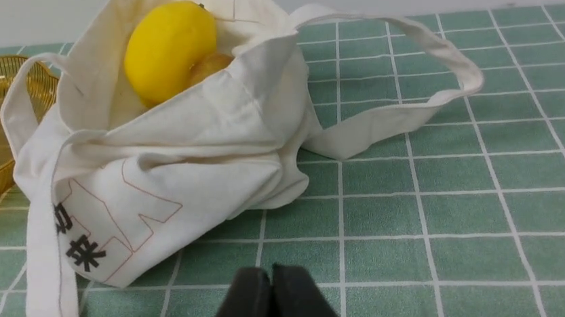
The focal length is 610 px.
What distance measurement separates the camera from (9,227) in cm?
39.0

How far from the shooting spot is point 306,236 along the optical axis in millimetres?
365

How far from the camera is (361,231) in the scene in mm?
365

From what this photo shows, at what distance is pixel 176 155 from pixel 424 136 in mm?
199

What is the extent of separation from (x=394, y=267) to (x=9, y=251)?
0.231 m

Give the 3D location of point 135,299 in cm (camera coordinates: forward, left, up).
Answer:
(33.3, 8.0, -7.7)

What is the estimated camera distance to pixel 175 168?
0.308 m

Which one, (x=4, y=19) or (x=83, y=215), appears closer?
(x=83, y=215)

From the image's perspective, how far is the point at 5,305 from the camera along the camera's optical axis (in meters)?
0.336

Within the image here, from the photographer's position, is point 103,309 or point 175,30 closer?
point 103,309

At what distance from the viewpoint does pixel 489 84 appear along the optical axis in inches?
19.32

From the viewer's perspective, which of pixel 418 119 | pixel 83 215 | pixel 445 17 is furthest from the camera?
pixel 445 17

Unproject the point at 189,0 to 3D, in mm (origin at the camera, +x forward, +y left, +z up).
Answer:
(496, 76, 129)

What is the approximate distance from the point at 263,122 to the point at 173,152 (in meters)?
0.050

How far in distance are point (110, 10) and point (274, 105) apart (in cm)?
20.3

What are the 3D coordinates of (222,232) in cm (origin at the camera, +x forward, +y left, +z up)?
(37.2, 3.7, -4.5)

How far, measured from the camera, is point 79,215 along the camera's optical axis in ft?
0.971

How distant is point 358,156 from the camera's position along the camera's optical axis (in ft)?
1.390

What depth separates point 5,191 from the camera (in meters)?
0.417

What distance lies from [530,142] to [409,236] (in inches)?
4.99

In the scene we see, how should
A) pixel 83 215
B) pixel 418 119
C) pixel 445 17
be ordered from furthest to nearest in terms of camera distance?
1. pixel 445 17
2. pixel 418 119
3. pixel 83 215

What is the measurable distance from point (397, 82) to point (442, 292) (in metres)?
0.224

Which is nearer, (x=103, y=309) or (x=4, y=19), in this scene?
(x=103, y=309)
